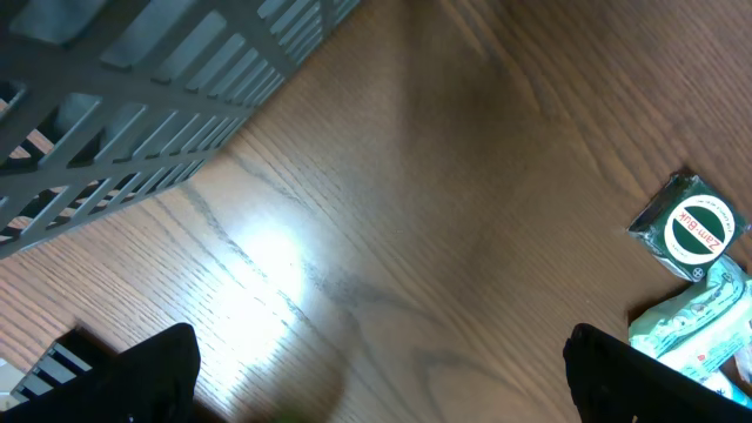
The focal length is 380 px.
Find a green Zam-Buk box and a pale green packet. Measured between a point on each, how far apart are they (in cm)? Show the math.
Green Zam-Buk box: at (687, 225), depth ≈ 29.7 cm
Pale green packet: at (683, 315), depth ≈ 30.5 cm
Gap in the image plane ≈ 7.4 cm
Depth gap = 30.5 - 29.7 = 0.8 cm
Straight-line distance = sqrt(gap in the image plane^2 + depth gap^2) = sqrt(7.4^2 + 0.8^2) = 7.4 cm
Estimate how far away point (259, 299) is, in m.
0.317
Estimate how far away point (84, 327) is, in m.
0.314
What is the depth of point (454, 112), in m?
0.302
